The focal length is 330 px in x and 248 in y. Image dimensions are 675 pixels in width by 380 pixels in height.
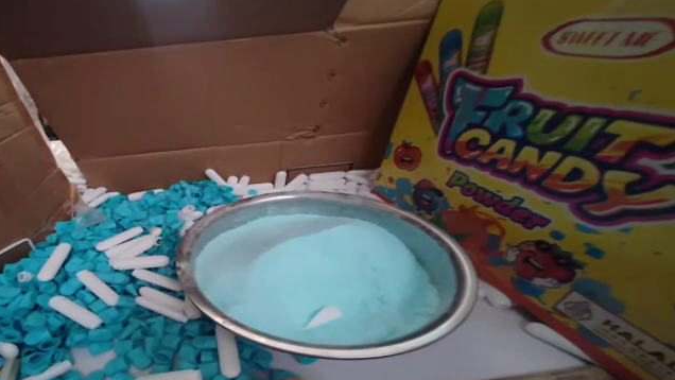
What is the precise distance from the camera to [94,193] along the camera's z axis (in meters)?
0.597

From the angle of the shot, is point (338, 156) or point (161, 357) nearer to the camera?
point (161, 357)

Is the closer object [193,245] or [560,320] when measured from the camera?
[193,245]

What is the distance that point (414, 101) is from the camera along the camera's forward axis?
2.174ft

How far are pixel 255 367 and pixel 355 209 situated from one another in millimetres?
358

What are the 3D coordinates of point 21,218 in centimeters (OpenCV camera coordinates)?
(-48.3, 5.4, 39.1)

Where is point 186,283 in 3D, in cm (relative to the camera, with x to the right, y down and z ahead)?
(-17.8, 15.3, 36.9)

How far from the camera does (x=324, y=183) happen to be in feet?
2.603

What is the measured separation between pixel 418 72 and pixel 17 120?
2.173ft

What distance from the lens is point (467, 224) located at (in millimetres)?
612

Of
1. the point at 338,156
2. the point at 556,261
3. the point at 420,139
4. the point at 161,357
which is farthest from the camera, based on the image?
the point at 338,156

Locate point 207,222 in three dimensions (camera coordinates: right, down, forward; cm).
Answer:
(-20.1, 6.8, 50.6)

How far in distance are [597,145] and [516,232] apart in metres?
0.161

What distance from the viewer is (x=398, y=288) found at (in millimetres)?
500

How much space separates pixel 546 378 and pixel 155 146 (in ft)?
2.300

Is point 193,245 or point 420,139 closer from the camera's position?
point 193,245

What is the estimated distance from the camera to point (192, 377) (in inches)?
12.58

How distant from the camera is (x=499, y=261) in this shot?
1.889 ft

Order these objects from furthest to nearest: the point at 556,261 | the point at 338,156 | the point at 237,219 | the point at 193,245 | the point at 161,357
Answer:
1. the point at 338,156
2. the point at 237,219
3. the point at 556,261
4. the point at 193,245
5. the point at 161,357

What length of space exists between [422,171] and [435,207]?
0.280ft

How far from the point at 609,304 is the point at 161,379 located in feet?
1.623

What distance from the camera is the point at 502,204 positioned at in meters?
0.551

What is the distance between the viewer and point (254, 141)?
672mm
